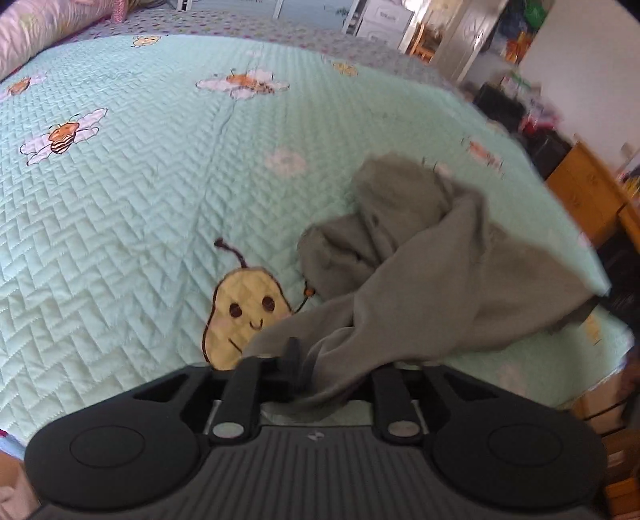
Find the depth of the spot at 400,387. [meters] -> Somewhere near 0.079 m.
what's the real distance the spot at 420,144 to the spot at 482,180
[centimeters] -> That's roughly 14.4 cm.
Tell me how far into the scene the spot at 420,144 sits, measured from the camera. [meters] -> The camera is 0.488 m from the spot at 420,144.
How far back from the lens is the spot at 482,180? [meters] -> Somewhere near 0.496 m.
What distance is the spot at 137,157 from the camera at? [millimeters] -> Roughly 272 mm from the viewpoint.
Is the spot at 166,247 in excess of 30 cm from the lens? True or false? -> false
